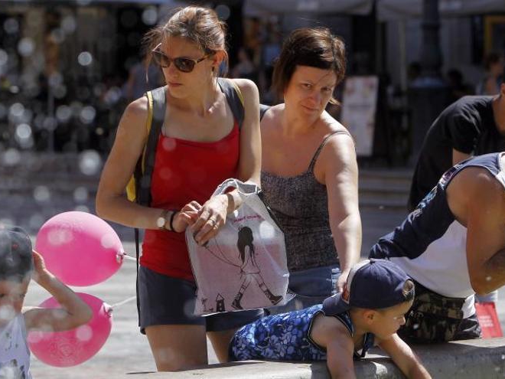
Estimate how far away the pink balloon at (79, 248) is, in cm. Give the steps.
Endpoints: (34, 248), (123, 249)
Real size ~ 32.9 cm
Apparent size = sqrt((123 - 34)**2 + (249 - 248)**2) = 89 px
Focal length ~ 2450 px
Depth = focal length * real size / apparent size = 2450 * 32.9 / 89 = 905.7 cm
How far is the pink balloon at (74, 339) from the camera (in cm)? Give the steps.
Endpoints: (29, 332), (110, 332)
Real size ~ 28.1 cm
Apparent size = 110 - 29 = 81 px
Depth = focal length * real size / apparent size = 2450 * 28.1 / 81 = 849.9 cm
